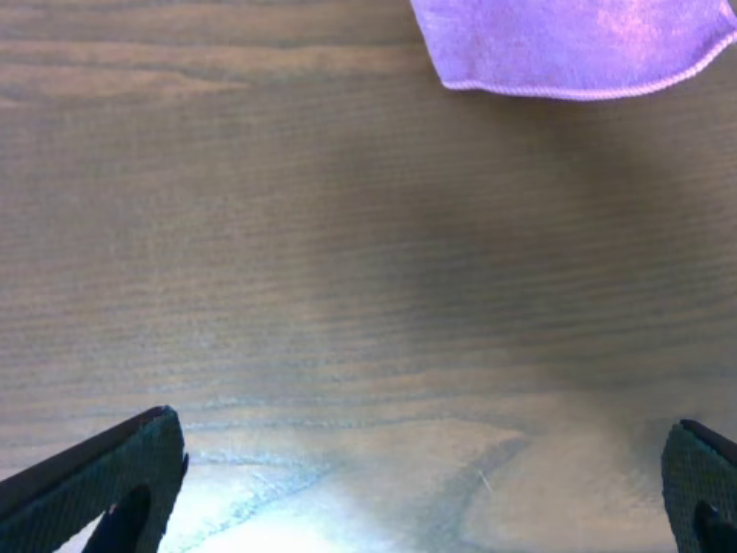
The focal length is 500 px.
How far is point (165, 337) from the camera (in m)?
0.216
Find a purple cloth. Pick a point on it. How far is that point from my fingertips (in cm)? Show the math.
Where the fingertips would meet: pixel (419, 457), depth ≈ 9.5 cm
Purple cloth: pixel (556, 48), depth ≈ 23.3 cm
Forward = object depth − fingertip depth = 23.3 − 9.5 = 13.8 cm
Right of the fingertips ≈ 6.4 cm
Down from the fingertips ≈ -14.1 cm
Total distance = √(forward² + right² + down²) = √(13.8² + 6.4² + (-14.1)²) = 20.7 cm
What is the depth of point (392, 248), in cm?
22.9
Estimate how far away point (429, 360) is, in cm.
21.9
